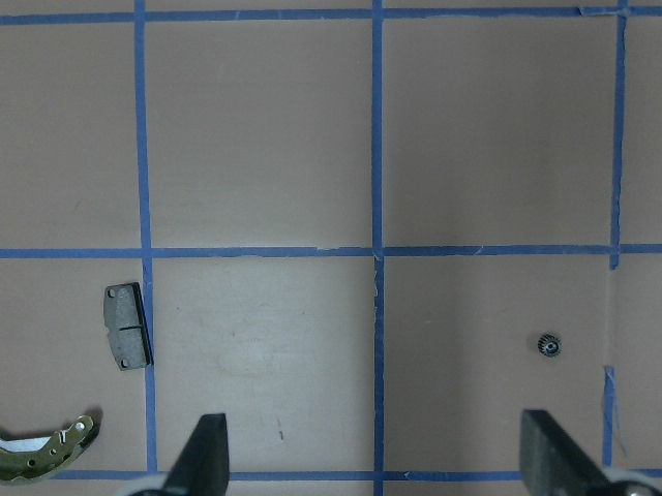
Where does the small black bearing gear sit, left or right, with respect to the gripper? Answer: Easy: right.
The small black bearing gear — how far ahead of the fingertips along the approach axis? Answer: Something like 32.5 cm.
